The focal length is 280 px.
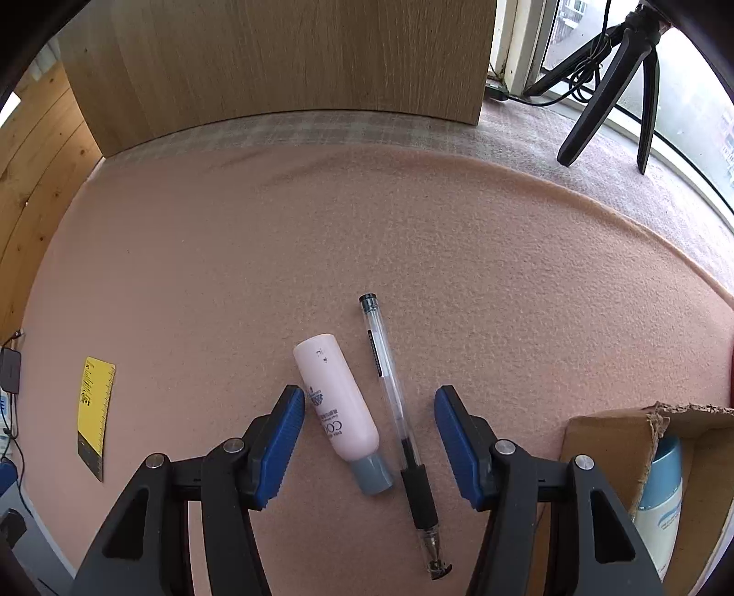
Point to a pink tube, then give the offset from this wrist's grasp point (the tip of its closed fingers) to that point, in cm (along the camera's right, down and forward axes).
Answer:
[337, 404], offset (-1.3, -0.2, -2.1)

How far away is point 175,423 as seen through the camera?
12.8 centimetres

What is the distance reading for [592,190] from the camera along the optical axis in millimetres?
157

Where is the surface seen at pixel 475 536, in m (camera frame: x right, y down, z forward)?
(0.052, 0.107, 0.101)

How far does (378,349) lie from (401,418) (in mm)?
33

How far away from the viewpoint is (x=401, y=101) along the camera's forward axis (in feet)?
0.588

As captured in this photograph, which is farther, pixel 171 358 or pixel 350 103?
pixel 350 103

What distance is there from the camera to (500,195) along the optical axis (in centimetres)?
15.4

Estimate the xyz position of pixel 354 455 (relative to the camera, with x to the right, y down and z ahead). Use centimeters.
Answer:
(-0.5, 5.5, 10.5)

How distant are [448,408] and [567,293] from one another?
10.0cm

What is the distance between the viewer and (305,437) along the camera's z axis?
12.3 cm

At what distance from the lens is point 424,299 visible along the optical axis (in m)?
0.138

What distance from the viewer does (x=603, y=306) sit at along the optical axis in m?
0.128

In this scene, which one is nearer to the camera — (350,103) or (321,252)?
(321,252)

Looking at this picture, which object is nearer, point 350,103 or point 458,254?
point 458,254

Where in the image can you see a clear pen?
(399, 426)

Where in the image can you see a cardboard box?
(610, 440)

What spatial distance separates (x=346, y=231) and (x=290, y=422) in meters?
0.105

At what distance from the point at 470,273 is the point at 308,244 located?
0.295 ft

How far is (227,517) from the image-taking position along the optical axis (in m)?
0.047
